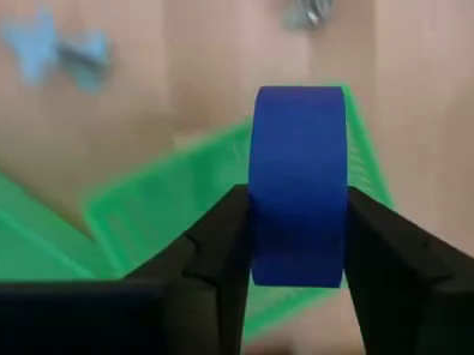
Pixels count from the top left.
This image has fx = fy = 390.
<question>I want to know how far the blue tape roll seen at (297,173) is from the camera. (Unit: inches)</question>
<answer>3.7 inches</answer>
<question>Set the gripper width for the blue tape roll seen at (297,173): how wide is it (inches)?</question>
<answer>0.9 inches</answer>
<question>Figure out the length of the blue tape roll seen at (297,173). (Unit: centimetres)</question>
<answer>5.4 centimetres</answer>
